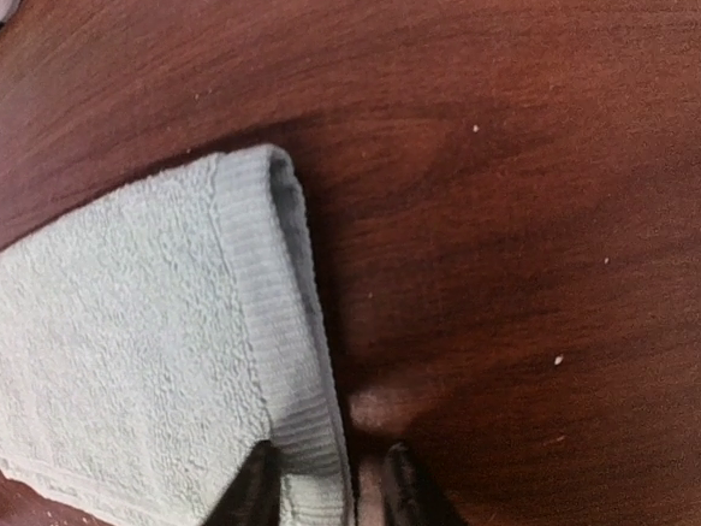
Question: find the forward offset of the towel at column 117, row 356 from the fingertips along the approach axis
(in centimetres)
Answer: 3.2 centimetres

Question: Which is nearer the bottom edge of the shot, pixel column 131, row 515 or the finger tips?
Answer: pixel column 131, row 515

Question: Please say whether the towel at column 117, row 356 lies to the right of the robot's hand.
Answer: no

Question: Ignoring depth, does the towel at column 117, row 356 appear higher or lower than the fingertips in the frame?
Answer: higher

